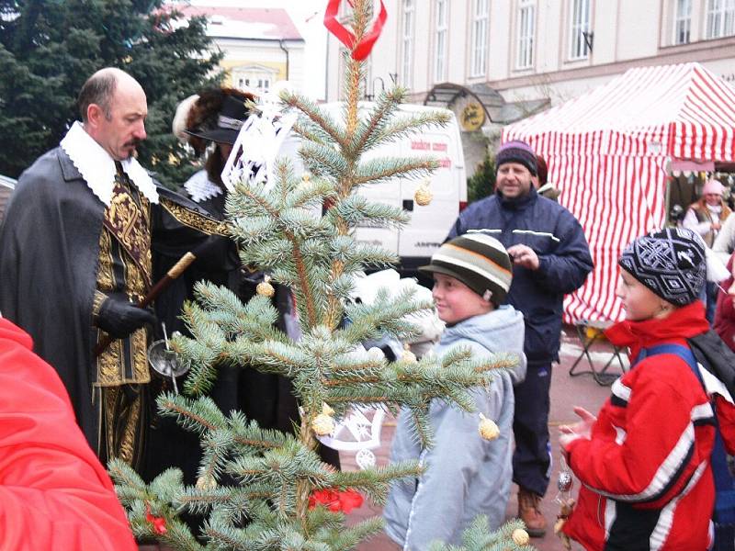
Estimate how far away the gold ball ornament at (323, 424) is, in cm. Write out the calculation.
Edge pixels: (311, 424), (335, 424)
True size ~ 4.0 cm
Apparent size = 335 - 311 = 24 px
Focal length ~ 1010 px
Distance = focal length * true size / apparent size = 1010 * 4.0 / 24 = 168.3 cm
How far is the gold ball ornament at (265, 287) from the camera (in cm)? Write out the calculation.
Edge pixels: (265, 275), (265, 297)
True size ~ 4.7 cm
Apparent size = 297 - 275 = 22 px
Distance = focal length * true size / apparent size = 1010 * 4.7 / 22 = 215.8 cm
